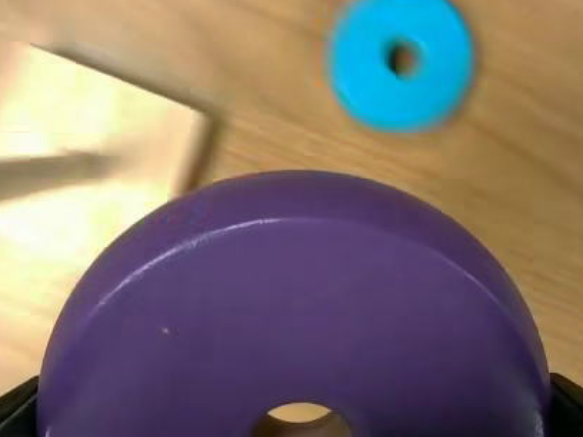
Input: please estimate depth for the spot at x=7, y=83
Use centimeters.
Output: 25.4 centimeters
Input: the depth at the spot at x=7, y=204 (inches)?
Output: 10.2 inches
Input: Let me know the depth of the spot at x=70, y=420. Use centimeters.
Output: 7.7 centimeters
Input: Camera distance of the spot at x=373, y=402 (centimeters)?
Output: 7.9 centimeters
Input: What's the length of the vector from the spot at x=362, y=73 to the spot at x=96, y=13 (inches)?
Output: 4.8 inches
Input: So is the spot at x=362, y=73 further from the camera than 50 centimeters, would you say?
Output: no
